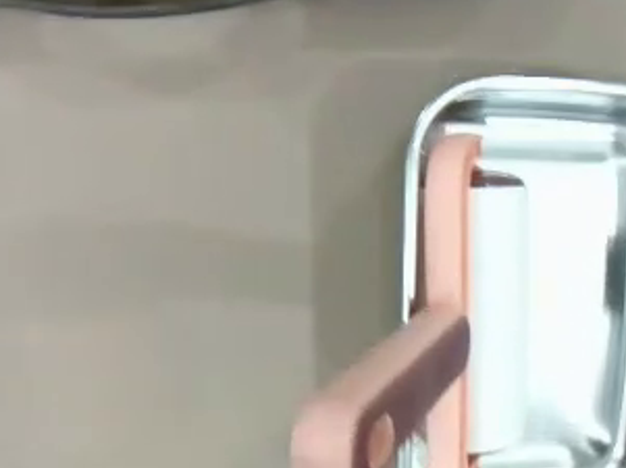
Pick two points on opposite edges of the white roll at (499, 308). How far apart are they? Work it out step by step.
Actual span ≈ 10.4 cm
Edges: (499, 173), (499, 450)
Span in pixels = 450 − 173 = 277 px
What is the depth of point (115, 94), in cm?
28.2
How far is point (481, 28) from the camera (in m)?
0.29
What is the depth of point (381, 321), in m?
0.32
